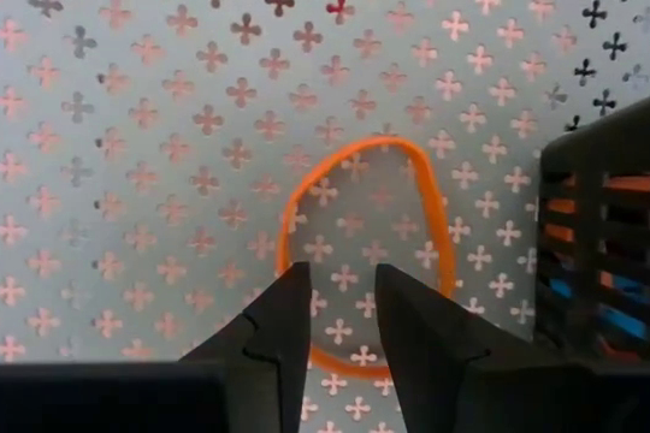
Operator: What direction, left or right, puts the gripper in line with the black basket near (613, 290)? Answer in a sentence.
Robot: In the photo, the black basket is found to the right of the gripper.
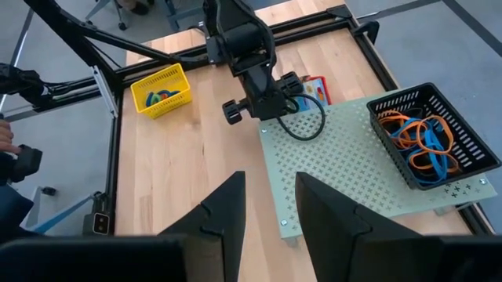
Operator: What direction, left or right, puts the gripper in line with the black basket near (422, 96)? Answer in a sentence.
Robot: In the photo, the black basket is found to the right of the gripper.
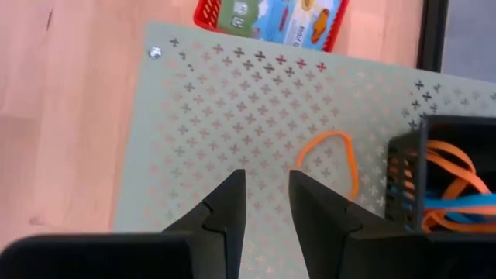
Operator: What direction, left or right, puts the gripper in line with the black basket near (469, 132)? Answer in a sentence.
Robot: In the photo, the black basket near (469, 132) is found to the right of the gripper.
